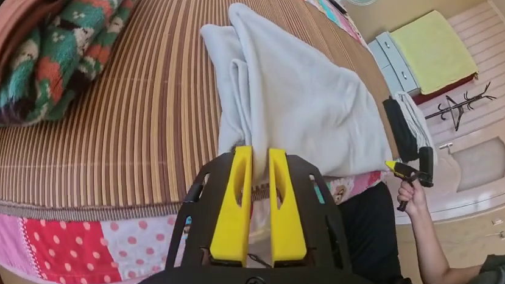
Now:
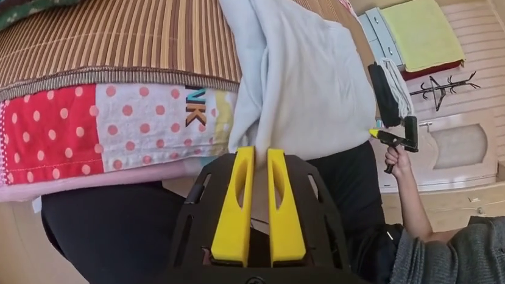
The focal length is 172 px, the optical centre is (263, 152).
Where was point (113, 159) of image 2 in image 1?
[128, 271]
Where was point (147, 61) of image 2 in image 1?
[140, 196]
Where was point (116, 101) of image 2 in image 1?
[121, 234]
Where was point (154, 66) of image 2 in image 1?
[148, 201]
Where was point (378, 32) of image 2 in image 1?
[390, 57]
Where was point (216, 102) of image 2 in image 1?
hidden
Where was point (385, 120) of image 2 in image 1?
[404, 157]
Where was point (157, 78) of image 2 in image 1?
[152, 212]
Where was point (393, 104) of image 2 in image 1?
[412, 140]
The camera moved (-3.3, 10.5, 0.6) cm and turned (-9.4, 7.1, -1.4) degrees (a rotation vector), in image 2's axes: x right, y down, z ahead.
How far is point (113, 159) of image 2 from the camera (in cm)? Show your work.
Match in image 1: (128, 271)
Lens distortion: too large to triangulate
Estimated depth ≈ 12.4 cm
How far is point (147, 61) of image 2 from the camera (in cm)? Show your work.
Match in image 1: (140, 196)
Lens distortion: too large to triangulate
Estimated depth ≈ 12.9 cm
